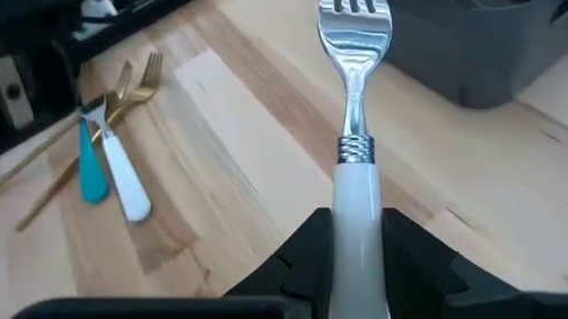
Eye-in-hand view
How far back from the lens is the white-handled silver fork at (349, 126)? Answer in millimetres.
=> It's about 110 millimetres away.
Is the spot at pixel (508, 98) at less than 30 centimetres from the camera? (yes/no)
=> yes
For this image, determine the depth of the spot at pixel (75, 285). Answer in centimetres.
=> That's 25.0 centimetres.
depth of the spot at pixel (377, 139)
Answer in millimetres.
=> Depth: 245 millimetres.
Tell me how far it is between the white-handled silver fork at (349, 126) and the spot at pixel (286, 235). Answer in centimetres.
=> Roughly 12.9 centimetres in a straight line.
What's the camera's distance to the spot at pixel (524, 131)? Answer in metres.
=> About 0.215 metres.
